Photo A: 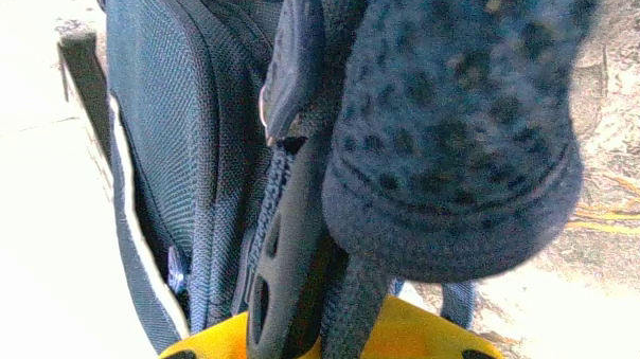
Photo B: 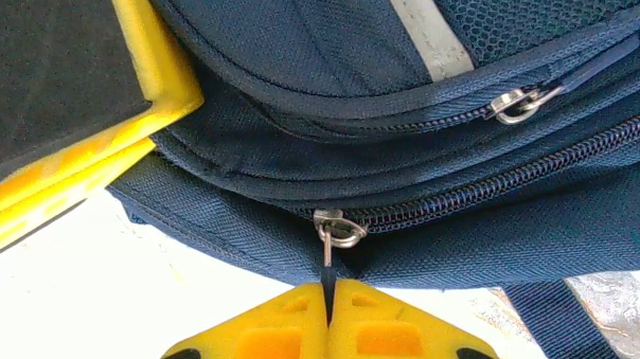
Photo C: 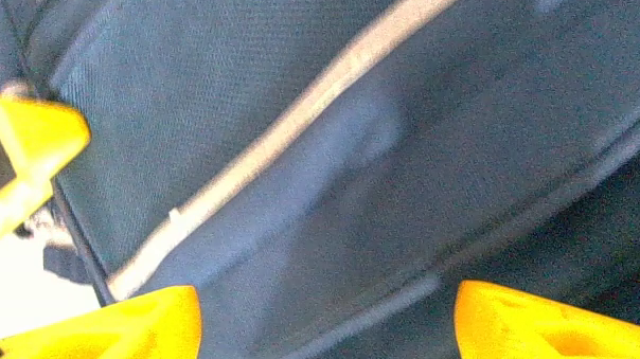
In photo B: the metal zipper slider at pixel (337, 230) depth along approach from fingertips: 1 inch
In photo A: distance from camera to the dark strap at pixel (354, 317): 2 inches
